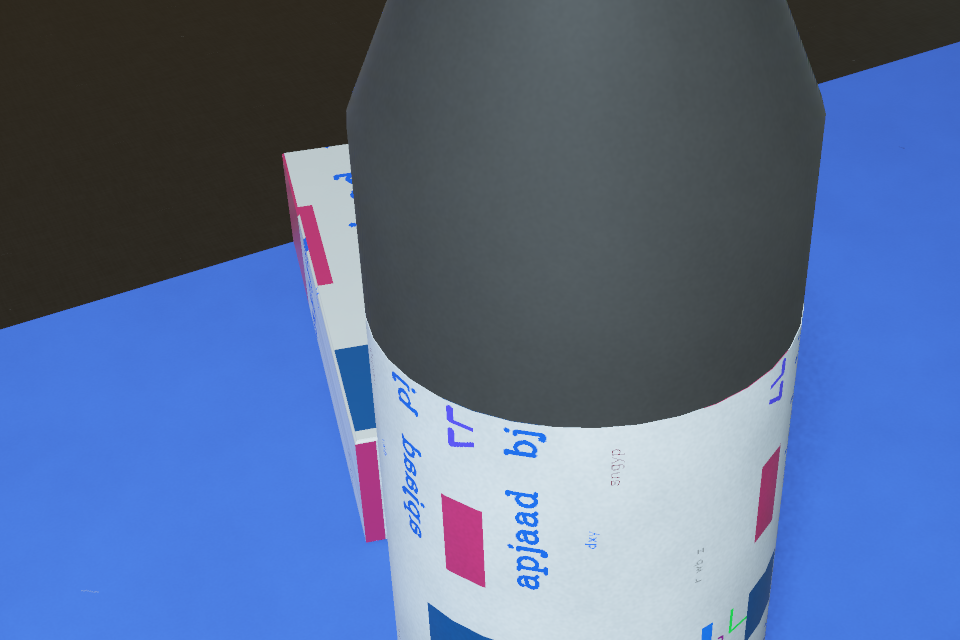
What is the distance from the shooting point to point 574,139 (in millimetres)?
197

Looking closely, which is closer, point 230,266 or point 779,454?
point 779,454

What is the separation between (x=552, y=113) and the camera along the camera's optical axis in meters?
0.196

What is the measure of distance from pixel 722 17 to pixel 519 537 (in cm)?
9.0

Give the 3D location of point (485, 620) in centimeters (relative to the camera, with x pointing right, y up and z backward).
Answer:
(0.1, -5.3, -25.2)

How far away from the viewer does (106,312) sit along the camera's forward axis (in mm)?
513

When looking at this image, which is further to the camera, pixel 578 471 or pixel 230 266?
pixel 230 266

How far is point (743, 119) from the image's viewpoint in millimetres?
202

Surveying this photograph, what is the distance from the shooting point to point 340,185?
0.504 meters

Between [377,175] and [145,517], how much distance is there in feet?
0.792

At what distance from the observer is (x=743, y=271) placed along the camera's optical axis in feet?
0.695

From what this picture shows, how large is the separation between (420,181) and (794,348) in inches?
2.87

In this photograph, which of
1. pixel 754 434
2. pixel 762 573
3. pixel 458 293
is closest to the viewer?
pixel 458 293

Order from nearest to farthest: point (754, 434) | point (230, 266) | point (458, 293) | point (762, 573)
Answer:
1. point (458, 293)
2. point (754, 434)
3. point (762, 573)
4. point (230, 266)

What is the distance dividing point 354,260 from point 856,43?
1.910 metres

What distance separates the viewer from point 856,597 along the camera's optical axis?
0.390m

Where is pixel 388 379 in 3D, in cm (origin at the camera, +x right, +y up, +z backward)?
(-1.5, -1.0, -23.9)

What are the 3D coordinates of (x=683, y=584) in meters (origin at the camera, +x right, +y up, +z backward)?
(0.035, -0.045, -0.245)

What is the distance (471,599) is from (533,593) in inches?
0.53

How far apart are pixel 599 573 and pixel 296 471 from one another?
216 millimetres

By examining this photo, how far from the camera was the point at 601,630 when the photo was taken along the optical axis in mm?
247

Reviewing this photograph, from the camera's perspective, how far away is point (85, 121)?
2.103 meters
